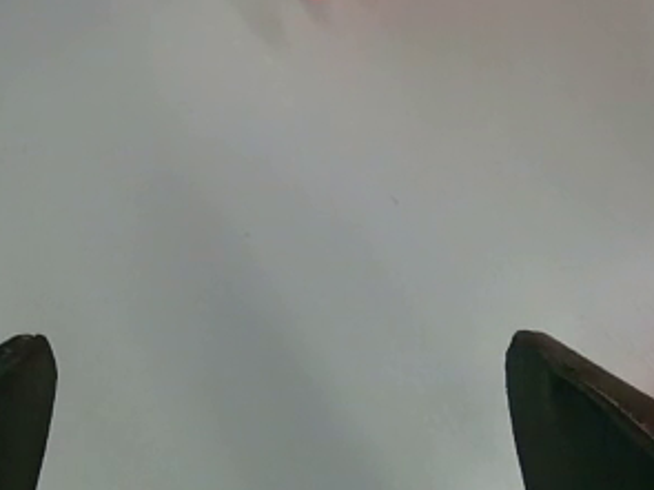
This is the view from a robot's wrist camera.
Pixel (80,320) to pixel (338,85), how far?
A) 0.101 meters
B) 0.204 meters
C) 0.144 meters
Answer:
B)
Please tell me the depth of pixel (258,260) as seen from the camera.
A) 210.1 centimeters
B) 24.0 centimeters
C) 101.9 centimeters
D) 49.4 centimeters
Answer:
D)
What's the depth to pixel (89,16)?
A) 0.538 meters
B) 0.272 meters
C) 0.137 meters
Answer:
A)
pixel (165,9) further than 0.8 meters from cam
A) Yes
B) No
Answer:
B)
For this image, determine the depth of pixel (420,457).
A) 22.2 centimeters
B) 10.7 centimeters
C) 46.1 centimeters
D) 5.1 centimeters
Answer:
C)
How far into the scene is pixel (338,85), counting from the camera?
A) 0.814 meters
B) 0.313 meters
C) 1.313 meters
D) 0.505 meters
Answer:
D)
